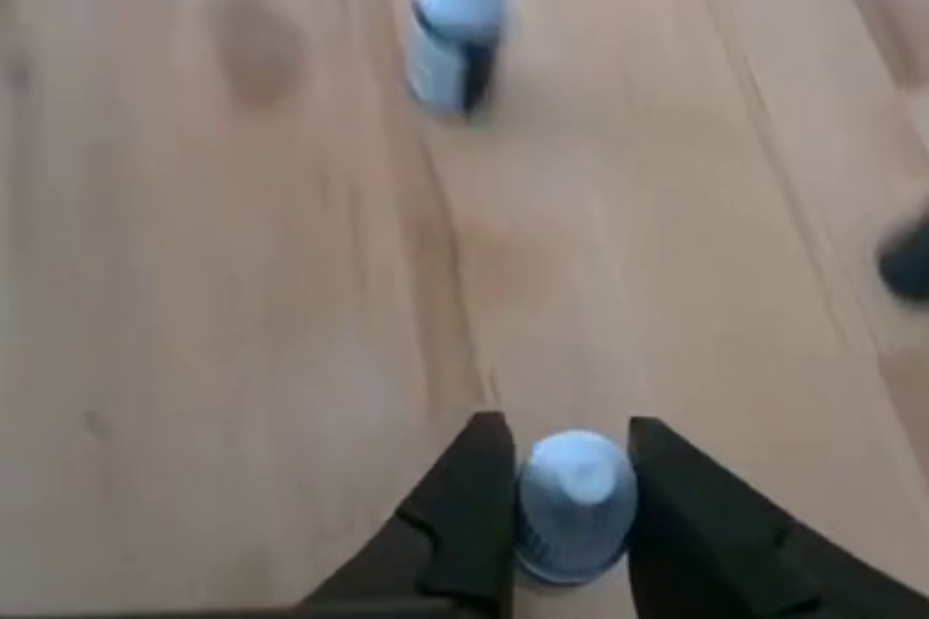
the small bottle depth value	8.8 centimetres
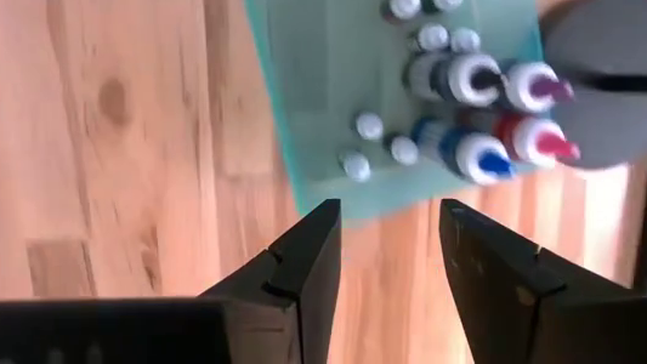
the green bin at <315, 72> depth value	29.8 centimetres
